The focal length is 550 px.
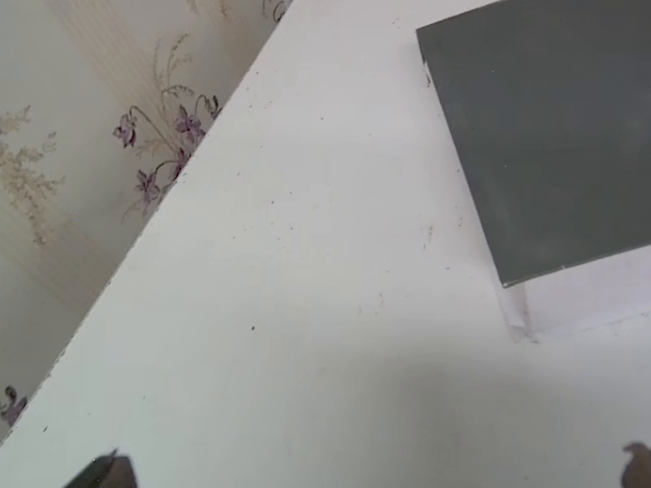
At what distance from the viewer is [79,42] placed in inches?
13.50

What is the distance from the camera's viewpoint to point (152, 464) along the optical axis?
24.7 cm

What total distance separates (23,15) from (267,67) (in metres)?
0.15

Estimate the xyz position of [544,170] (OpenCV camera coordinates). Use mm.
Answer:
(87, -28, 206)

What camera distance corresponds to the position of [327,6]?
0.42 metres

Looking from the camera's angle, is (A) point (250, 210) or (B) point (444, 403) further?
(A) point (250, 210)

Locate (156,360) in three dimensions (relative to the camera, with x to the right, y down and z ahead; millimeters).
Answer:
(-78, 49, 278)

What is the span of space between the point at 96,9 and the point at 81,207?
0.387 ft

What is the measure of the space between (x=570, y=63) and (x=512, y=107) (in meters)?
0.04

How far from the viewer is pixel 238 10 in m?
0.46

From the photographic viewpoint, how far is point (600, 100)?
0.707 ft

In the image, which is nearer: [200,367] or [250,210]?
[200,367]

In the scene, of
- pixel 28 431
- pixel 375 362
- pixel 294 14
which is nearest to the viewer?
pixel 375 362

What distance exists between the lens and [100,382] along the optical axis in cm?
28.1

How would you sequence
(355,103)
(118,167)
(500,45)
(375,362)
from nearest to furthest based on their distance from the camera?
(375,362), (500,45), (355,103), (118,167)

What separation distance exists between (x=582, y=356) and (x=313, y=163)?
17.6 cm

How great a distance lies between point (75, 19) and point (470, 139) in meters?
0.26

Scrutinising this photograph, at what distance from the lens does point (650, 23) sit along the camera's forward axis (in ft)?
0.76

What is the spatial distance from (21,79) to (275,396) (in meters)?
0.22

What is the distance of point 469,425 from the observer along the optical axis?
0.21m

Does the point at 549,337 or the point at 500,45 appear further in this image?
the point at 500,45

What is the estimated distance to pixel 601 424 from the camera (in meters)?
0.19

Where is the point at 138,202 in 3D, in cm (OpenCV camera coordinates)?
(-12.7, -3.0, 39.5)
